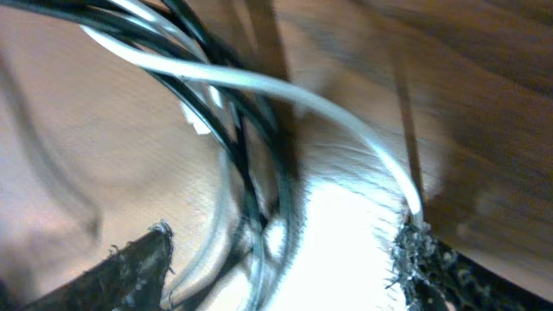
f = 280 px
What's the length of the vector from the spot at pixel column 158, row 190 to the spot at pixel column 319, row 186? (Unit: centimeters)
9.2 cm
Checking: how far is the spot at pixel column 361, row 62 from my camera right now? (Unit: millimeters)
87 mm
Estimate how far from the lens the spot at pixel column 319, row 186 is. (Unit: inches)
4.2 in
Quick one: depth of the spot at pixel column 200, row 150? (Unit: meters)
0.128 m
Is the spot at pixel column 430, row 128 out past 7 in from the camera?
nope
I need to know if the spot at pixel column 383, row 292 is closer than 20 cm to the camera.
yep
